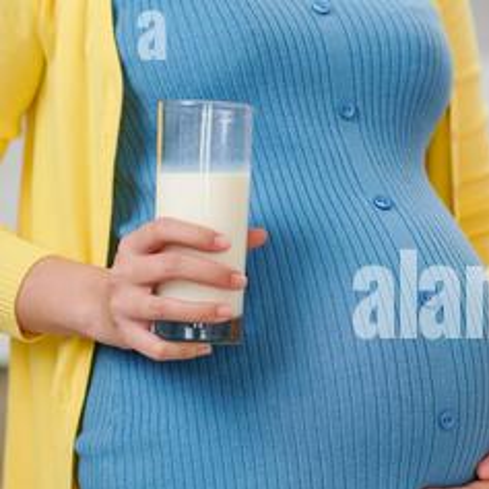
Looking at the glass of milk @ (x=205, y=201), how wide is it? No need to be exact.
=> 6 centimetres
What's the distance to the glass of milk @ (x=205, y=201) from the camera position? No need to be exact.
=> 167 centimetres
